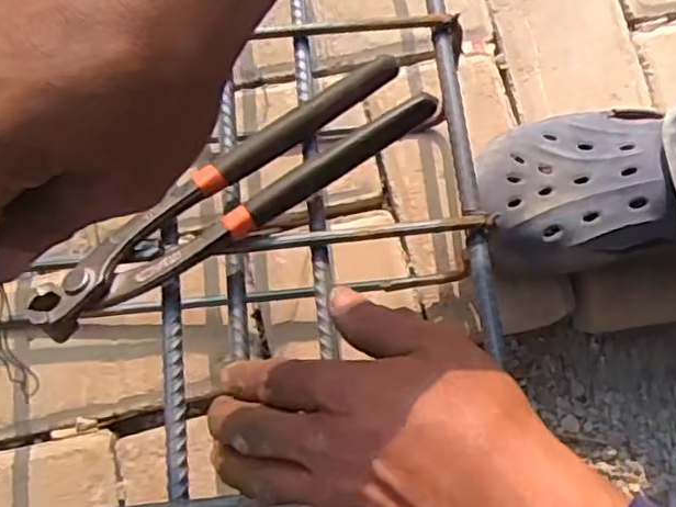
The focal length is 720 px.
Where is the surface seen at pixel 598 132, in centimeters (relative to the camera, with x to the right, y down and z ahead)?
(17.6, -8.2, 47.5)

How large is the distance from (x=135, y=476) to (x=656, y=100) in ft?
1.510

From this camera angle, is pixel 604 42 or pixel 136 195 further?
pixel 604 42

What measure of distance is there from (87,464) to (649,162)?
40.8 centimetres

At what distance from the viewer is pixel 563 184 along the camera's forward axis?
0.459 metres

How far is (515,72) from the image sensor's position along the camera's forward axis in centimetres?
54.4

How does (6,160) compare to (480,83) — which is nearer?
(6,160)

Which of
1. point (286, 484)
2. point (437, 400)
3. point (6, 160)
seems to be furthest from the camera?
point (286, 484)

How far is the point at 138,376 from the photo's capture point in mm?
483

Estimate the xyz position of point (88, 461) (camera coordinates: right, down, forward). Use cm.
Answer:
(-16.0, 13.4, 47.0)

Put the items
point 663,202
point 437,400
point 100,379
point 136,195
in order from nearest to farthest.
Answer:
point 136,195 < point 437,400 < point 663,202 < point 100,379

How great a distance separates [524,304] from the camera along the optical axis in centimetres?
50.2

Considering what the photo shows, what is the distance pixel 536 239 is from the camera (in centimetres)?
45.4

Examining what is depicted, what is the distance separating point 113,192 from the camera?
22.2cm

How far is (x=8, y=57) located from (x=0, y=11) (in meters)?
0.016

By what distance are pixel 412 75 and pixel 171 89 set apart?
0.364 m

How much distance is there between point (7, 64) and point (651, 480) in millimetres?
493

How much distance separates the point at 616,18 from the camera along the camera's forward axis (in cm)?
55.6

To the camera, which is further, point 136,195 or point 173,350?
point 173,350

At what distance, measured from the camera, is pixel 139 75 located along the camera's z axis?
19.7 cm

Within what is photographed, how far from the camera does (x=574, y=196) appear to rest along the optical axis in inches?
17.84

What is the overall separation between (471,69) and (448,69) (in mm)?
136

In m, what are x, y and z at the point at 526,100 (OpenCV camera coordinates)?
(0.144, -0.117, 0.540)
